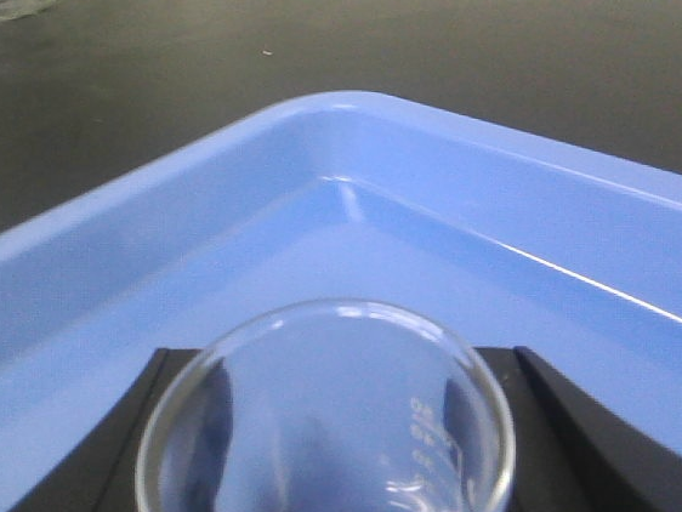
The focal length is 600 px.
Weighing the spot at 192,351 against the spot at 607,4 for camera distance, the nearer is the spot at 192,351.
Weighing the spot at 73,216 against the spot at 538,115 for camera distance, the nearer is the spot at 73,216.
Weighing the spot at 424,151 against the spot at 661,415 for camera distance, the nearer is the spot at 661,415.
The spot at 30,416 and the spot at 424,151 sit about 14.7 cm from each other.
From where the picture was taken, the spot at 30,416 is about 17.0 cm away.
